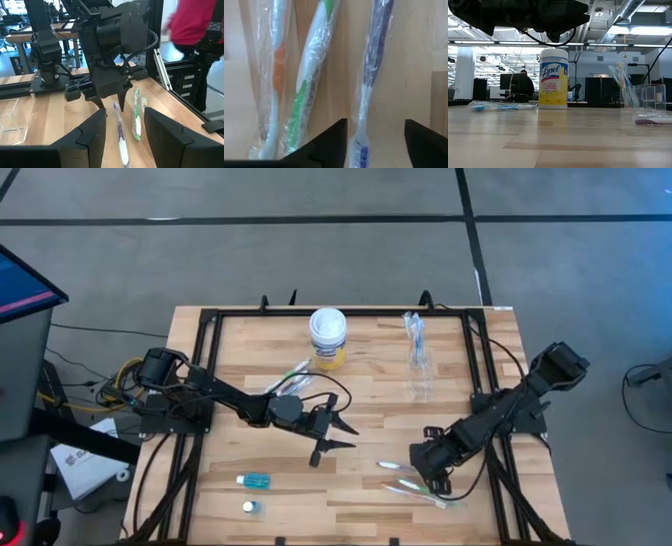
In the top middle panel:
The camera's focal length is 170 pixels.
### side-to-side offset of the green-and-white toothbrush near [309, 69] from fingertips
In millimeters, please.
44mm to the left

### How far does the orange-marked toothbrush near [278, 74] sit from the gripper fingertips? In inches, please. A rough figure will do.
3in

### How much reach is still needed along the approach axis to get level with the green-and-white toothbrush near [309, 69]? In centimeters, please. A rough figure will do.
2cm

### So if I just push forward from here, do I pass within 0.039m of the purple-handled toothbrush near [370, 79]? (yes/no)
yes

